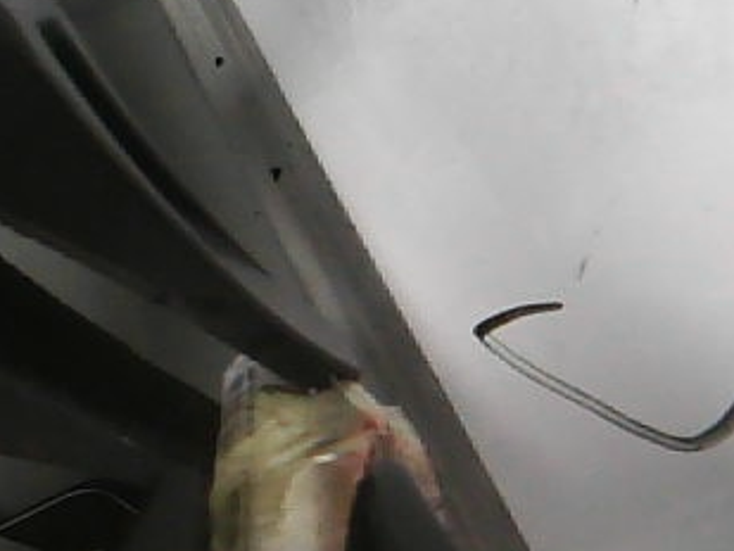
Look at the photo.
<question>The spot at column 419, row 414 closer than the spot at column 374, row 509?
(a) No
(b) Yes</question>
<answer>a</answer>
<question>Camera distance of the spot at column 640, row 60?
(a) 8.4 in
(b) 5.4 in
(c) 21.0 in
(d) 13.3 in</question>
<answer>a</answer>
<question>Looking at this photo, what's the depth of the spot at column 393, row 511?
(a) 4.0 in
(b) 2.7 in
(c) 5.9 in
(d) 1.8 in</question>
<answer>a</answer>
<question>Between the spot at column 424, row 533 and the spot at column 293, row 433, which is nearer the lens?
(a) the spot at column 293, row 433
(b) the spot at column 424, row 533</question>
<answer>b</answer>
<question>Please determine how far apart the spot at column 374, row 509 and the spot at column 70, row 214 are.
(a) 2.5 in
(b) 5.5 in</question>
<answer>a</answer>
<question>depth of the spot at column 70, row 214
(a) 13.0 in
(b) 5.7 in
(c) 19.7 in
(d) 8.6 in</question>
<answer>b</answer>
